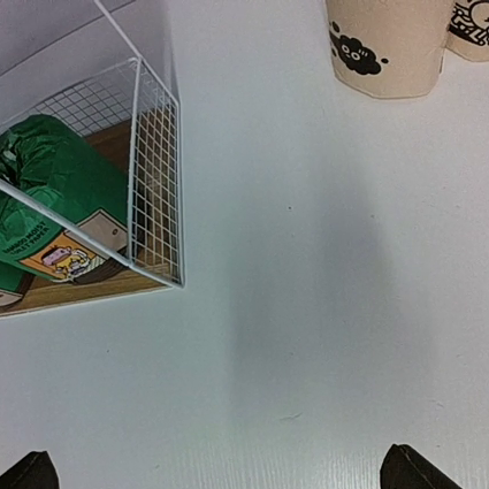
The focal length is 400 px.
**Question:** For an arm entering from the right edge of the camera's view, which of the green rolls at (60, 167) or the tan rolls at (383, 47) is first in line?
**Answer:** The tan rolls.

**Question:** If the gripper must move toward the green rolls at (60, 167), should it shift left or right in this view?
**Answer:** Left.

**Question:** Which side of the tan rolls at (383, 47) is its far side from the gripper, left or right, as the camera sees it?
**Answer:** Right.

